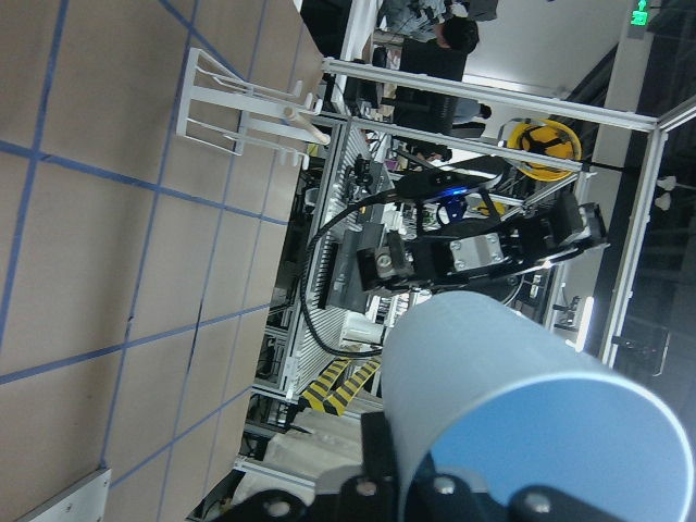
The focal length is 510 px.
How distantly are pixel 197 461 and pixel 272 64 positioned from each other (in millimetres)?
900

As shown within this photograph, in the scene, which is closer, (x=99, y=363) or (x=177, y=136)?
(x=99, y=363)

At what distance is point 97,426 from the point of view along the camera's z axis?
725 mm

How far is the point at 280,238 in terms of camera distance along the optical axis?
1409 millimetres

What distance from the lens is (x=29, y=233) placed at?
52.2 centimetres

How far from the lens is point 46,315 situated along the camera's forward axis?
57.2 centimetres

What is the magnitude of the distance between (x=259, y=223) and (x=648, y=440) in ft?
3.69

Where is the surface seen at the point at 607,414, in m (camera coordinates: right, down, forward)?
(0.080, 0.050, 0.162)

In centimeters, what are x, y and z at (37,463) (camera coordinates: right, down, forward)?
(-38.7, 24.7, 61.2)

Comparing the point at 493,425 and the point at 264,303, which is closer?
the point at 493,425

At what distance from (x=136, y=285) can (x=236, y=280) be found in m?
0.40

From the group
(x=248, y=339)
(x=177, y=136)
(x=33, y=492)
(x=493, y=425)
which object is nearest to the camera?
(x=493, y=425)

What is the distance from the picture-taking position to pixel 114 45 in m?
0.59

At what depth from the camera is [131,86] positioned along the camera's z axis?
63.8 centimetres

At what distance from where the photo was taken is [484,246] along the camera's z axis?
13.75 inches

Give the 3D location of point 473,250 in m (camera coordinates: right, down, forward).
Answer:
(0.080, -0.006, 0.349)

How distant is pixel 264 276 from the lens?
135.2 centimetres

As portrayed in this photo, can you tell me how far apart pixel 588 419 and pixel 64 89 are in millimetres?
572

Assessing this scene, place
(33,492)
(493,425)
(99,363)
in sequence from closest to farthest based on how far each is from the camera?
(493,425), (33,492), (99,363)

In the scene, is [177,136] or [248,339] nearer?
[177,136]

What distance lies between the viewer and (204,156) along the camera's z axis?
0.88m

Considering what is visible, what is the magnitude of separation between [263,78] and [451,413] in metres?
1.05

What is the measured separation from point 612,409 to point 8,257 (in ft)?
1.80
